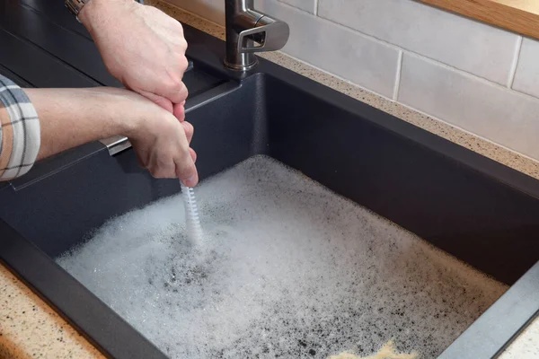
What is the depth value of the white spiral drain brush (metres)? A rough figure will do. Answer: 1.5 m
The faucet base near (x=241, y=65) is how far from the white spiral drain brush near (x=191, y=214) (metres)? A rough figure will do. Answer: 0.3 m
